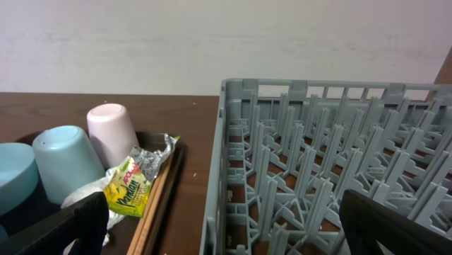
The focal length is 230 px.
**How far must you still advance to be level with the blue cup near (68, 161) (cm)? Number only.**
16.2

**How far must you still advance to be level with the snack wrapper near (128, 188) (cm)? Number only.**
16.5

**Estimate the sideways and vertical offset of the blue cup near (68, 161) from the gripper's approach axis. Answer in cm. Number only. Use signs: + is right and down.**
[-19.2, 8.4]

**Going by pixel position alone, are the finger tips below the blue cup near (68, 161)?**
yep

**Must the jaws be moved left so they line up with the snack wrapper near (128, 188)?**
yep

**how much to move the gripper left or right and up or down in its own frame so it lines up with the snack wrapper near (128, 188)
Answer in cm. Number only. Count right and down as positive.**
[-12.6, 12.7]

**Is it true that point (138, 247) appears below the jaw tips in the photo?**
yep

